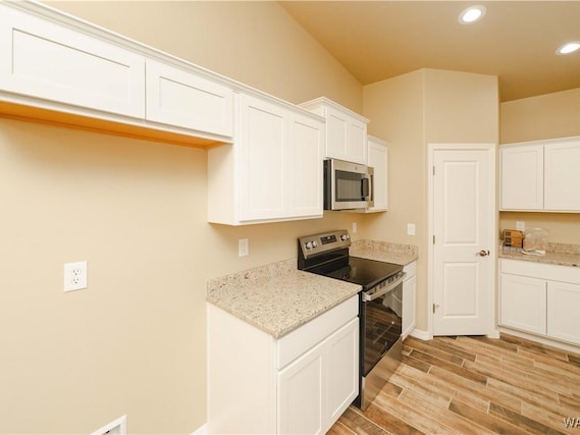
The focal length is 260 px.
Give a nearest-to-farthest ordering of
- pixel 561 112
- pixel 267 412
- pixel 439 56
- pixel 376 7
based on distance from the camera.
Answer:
pixel 267 412
pixel 376 7
pixel 439 56
pixel 561 112

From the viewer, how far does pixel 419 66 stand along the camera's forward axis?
2.89 m

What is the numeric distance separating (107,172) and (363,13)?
89.8 inches

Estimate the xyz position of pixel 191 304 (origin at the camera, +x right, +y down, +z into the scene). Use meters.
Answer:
(-0.62, 0.54, 1.65)

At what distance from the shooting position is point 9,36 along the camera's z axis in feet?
2.76

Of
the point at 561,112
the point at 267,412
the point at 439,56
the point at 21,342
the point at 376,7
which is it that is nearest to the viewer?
the point at 21,342

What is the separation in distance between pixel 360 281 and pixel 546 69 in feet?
10.4

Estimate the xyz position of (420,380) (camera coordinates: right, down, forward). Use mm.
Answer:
(1135, 1418, 2256)

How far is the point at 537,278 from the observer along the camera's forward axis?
2.84 meters

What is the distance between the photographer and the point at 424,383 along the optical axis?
7.27 ft

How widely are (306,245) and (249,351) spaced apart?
3.66 feet

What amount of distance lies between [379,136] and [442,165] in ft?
2.68

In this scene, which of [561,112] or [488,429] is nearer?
[488,429]

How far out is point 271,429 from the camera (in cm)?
134

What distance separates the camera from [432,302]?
2.98 meters

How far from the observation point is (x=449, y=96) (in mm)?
2945

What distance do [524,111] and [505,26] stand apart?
75.5 inches

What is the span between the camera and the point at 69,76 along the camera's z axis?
37.6 inches

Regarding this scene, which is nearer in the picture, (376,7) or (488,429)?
(488,429)

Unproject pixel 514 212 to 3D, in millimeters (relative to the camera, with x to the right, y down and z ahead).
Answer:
(3077, -68, 3538)

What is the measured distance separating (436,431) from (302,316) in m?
1.35

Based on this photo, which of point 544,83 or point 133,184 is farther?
point 544,83

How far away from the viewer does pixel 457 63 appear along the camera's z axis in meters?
2.79
